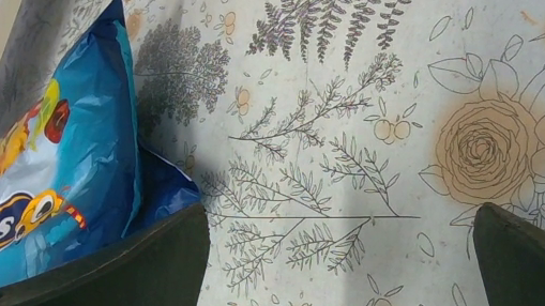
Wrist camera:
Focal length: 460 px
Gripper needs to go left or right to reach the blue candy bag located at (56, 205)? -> left
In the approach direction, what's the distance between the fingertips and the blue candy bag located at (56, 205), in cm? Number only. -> 6.2
